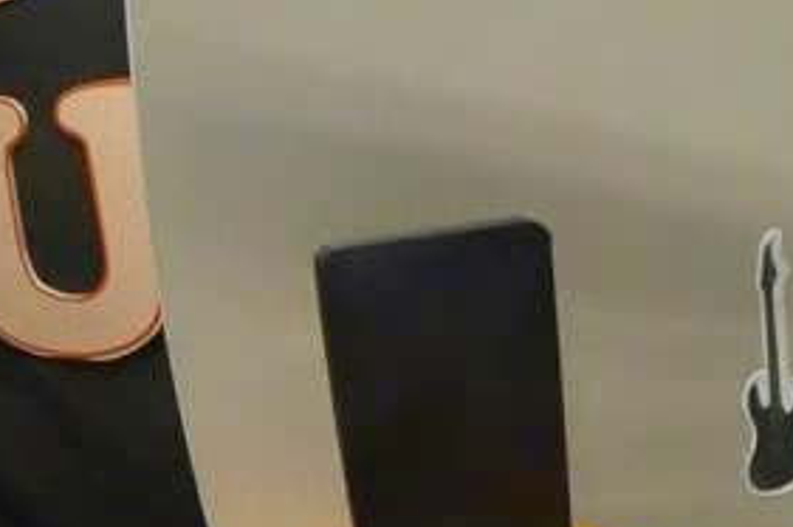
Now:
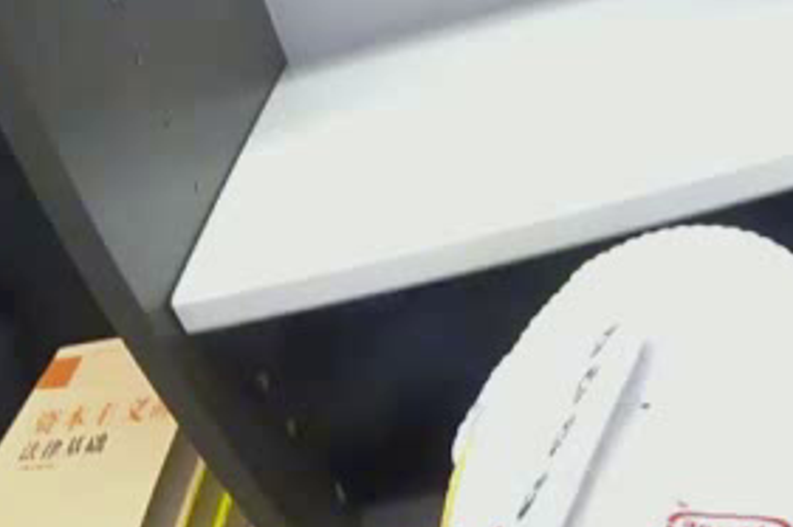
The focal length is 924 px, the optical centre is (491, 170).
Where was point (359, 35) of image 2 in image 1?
hidden
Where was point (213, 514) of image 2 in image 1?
out of view
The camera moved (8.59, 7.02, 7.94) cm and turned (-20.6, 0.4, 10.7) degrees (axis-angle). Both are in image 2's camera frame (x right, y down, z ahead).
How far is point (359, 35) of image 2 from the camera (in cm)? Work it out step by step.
In image 1: hidden, so can't triangulate
Depth ≈ 55.9 cm
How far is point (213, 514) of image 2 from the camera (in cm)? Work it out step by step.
In image 1: out of view, so can't triangulate
Depth ≈ 51.3 cm
